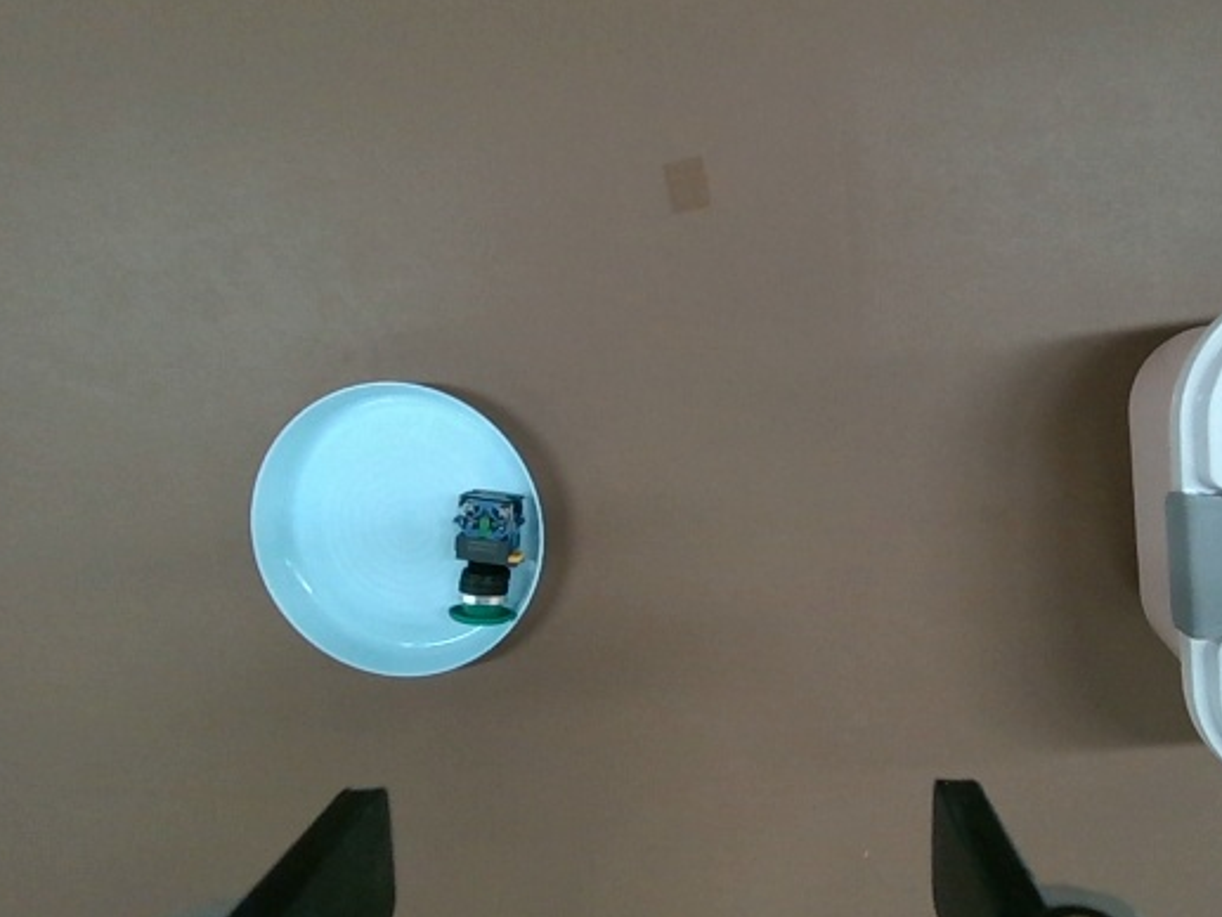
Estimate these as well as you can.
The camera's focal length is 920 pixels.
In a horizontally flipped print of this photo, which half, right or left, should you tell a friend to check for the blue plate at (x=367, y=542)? right
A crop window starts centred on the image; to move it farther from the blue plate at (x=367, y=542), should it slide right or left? right
